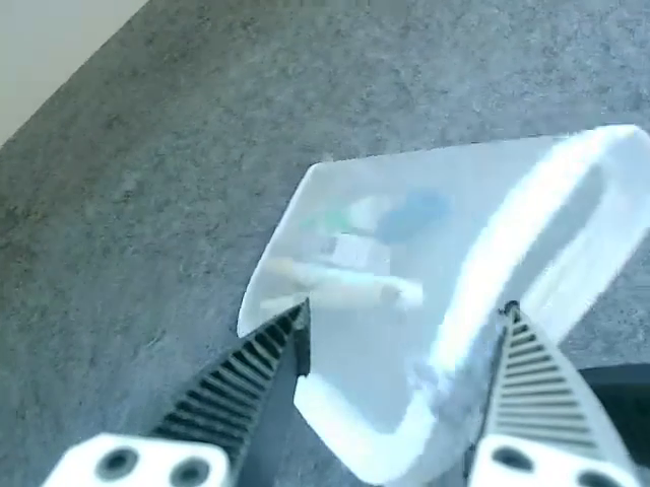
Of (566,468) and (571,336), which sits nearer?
(566,468)

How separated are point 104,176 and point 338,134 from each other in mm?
188

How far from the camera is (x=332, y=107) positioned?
342 millimetres

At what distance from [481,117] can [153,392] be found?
0.292m

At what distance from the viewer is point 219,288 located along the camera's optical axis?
12.72 inches

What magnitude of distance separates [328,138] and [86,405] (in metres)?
0.253

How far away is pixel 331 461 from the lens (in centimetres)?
28.0

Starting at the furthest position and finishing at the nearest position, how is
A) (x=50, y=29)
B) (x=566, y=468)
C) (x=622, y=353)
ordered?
(x=50, y=29) > (x=622, y=353) > (x=566, y=468)

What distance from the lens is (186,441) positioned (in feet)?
0.259

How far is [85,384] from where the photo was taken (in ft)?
1.062

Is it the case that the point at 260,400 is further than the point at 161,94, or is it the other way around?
the point at 161,94

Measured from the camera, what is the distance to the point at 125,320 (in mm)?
331

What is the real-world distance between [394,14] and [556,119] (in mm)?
143

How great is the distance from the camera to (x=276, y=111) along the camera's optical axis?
13.78 inches

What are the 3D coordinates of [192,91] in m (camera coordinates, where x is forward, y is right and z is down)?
(0.369, -0.103, -0.116)

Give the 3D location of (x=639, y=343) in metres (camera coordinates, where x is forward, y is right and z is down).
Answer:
(0.265, 0.183, 0.062)

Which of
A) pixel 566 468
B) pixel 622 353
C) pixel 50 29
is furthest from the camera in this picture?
pixel 50 29

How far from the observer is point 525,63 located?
32.1 cm

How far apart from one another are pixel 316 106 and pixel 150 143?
0.134 m

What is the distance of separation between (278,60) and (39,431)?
1.059 ft

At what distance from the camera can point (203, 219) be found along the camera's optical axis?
0.339m

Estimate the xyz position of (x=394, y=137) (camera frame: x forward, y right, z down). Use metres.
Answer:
(0.326, 0.052, -0.070)
